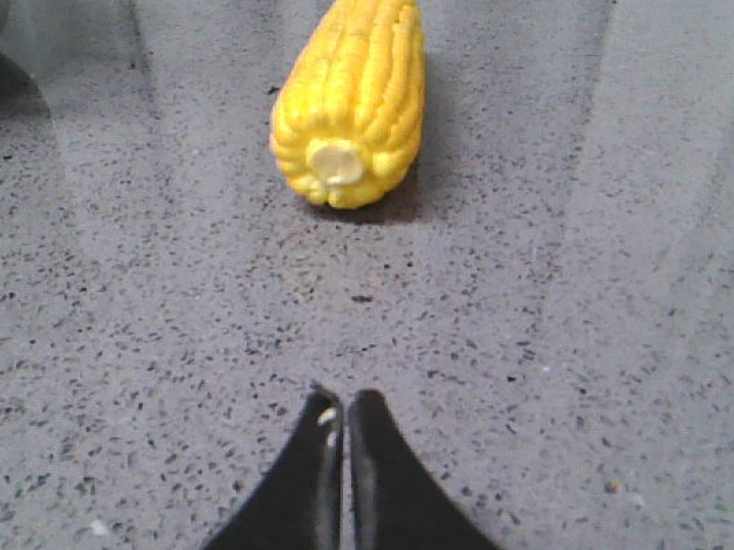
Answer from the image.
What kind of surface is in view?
A smooth grey speckled surface
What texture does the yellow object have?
Bumpy, with lengthwise rows
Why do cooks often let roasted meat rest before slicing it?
Resting helps the meat keep more of its juices when it is cut.
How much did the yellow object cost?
I can't tell its price from the photo.
Which of the surface at [726, 222] and the surface at [629, 358] is the camera farther from?
The surface at [726, 222].
Check the photo: how much farther is the surface at [489, 216] than the surface at [262, 323] in mm?
44 millimetres.
